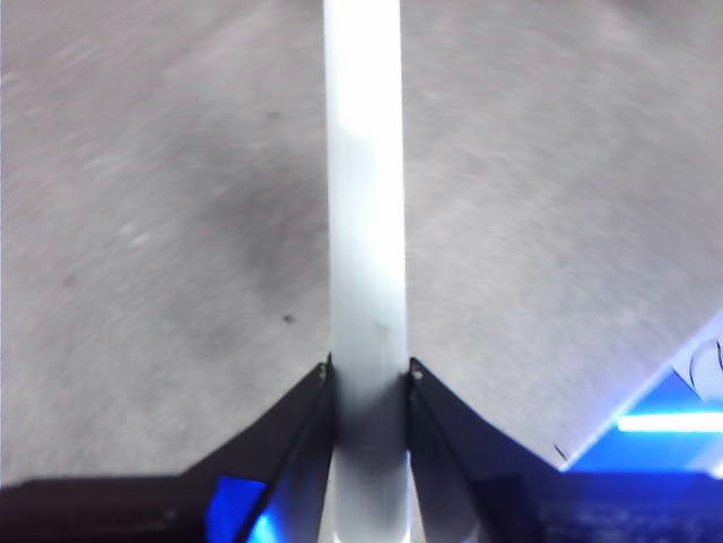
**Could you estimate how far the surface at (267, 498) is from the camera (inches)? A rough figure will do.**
3

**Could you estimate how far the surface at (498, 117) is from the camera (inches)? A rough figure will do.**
12

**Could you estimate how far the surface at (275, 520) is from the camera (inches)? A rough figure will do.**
3

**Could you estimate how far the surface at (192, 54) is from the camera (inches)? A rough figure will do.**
12

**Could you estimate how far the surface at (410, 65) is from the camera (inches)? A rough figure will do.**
12

